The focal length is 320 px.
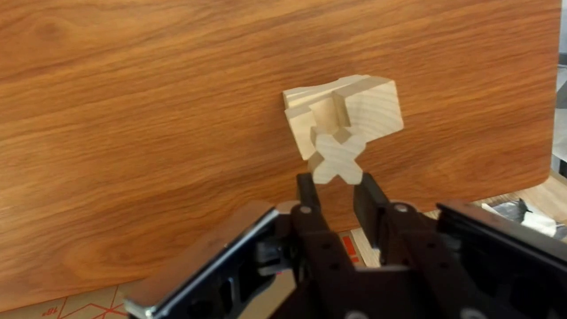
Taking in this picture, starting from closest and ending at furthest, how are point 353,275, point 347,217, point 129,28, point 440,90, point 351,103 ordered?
point 353,275
point 351,103
point 129,28
point 440,90
point 347,217

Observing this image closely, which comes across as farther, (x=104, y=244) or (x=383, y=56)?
(x=104, y=244)

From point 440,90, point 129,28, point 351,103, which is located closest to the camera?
point 351,103

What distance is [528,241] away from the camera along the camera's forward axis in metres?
0.102

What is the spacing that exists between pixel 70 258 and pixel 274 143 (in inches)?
8.89

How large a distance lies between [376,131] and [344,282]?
13.9 centimetres

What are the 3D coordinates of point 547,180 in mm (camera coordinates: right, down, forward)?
(267, 20, 330)

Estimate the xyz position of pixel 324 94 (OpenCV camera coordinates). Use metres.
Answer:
(0.029, -0.047, 0.228)

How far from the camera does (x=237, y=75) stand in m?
0.264

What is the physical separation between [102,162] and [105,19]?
4.58 inches

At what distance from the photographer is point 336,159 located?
0.538 ft

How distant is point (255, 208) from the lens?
125 millimetres

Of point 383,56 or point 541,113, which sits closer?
point 383,56

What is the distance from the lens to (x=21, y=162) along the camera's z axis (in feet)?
0.901

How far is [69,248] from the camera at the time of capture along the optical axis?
1.008 feet

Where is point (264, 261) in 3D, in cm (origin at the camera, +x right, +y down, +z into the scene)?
(-0.7, 3.7, 12.1)

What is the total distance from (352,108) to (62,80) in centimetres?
22.4

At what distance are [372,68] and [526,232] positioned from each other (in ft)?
0.636

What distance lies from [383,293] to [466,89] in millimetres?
259

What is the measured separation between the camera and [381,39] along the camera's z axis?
0.264 m

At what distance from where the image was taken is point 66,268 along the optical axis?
12.39 inches

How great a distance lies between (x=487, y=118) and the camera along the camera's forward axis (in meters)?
0.297
